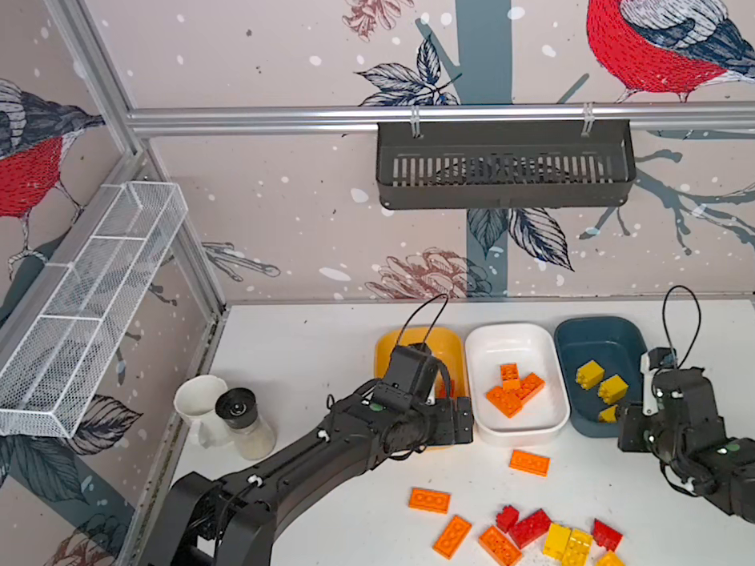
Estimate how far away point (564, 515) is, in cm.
92.4
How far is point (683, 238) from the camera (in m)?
1.173
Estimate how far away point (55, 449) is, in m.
0.812
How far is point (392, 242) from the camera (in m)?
1.172
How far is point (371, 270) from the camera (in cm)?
122.5
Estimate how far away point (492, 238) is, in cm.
117.4
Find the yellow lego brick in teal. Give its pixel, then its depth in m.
(592, 372), 1.075 m
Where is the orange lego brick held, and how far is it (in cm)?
(515, 389), 105.4 cm
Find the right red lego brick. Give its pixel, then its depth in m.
(607, 537), 0.882 m
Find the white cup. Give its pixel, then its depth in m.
(196, 399), 0.958 m
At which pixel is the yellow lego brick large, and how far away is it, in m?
(570, 547), 0.880 m
